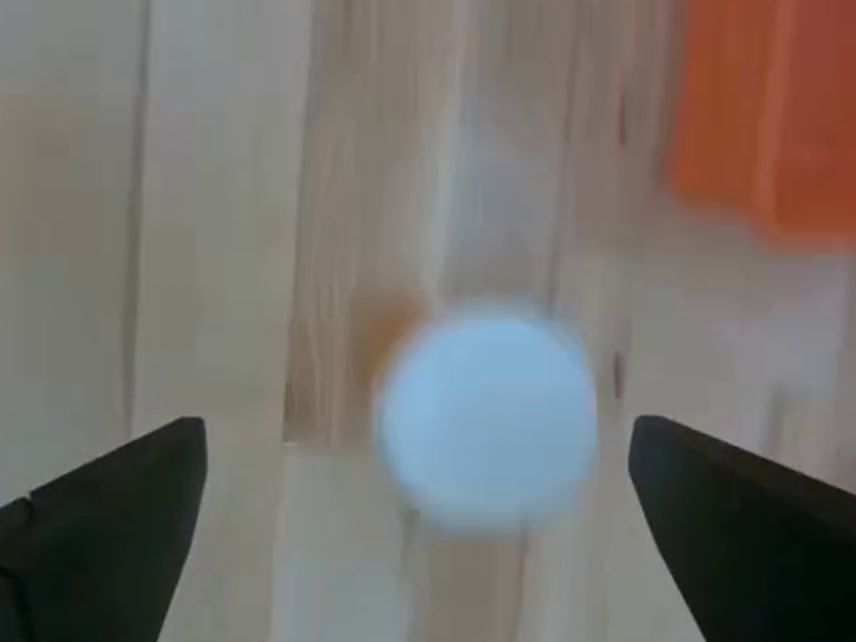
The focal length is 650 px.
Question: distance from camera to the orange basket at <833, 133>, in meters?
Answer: Approx. 0.192 meters.

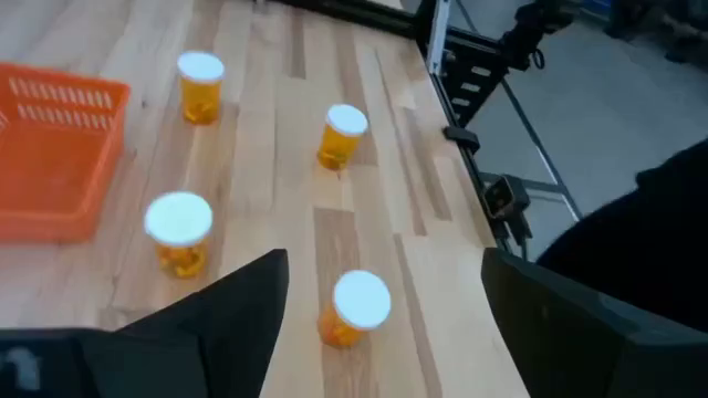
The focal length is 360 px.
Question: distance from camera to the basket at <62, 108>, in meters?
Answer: Approx. 0.332 meters.

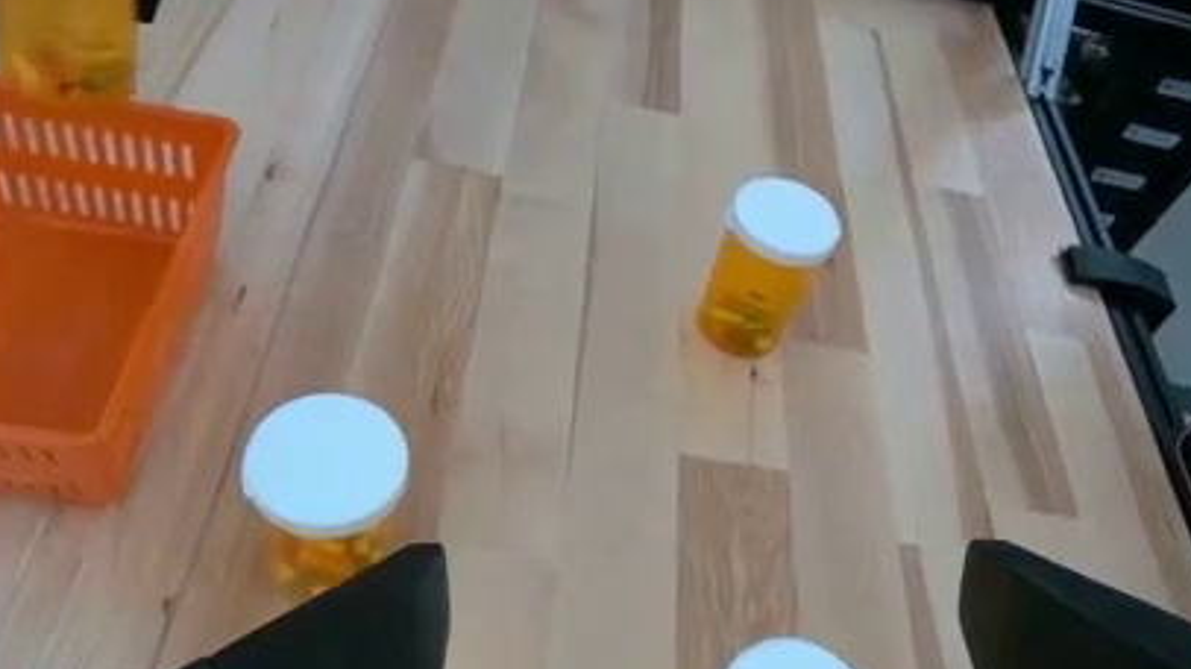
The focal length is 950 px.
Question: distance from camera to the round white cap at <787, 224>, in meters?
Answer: Approx. 0.375 meters.

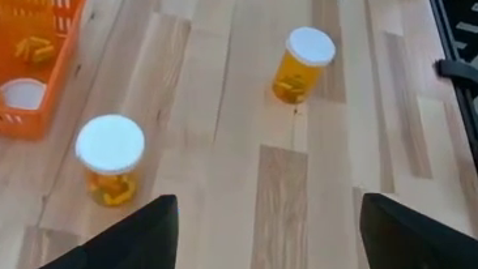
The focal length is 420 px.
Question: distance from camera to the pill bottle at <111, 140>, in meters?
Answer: Approx. 0.289 meters.

